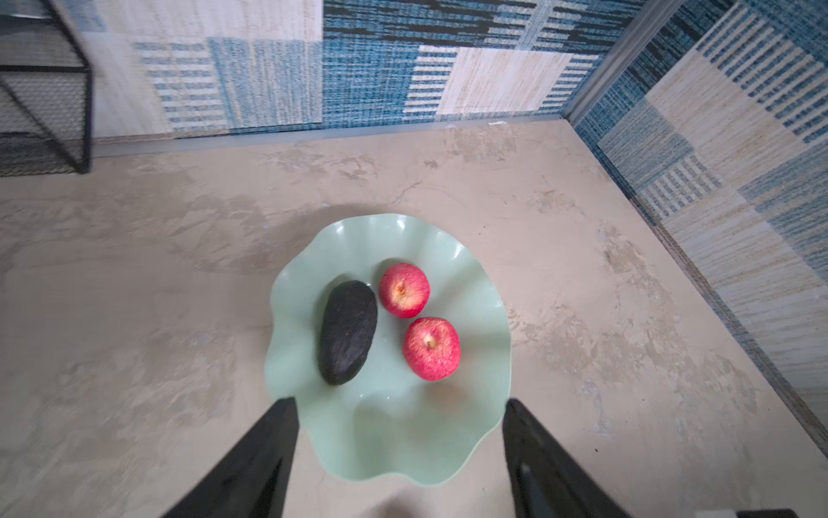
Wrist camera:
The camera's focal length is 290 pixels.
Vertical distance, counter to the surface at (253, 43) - 0.097 meters
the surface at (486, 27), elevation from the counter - 0.133 meters
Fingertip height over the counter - 0.213 meters
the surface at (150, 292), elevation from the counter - 0.000 meters
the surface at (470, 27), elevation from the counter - 0.132 meters
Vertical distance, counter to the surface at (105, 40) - 0.095 meters
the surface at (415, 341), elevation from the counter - 0.043 meters
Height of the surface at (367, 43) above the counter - 0.103 meters
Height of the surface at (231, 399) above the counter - 0.000 meters
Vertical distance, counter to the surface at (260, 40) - 0.101 meters
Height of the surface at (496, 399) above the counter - 0.050 meters
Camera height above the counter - 0.317 meters
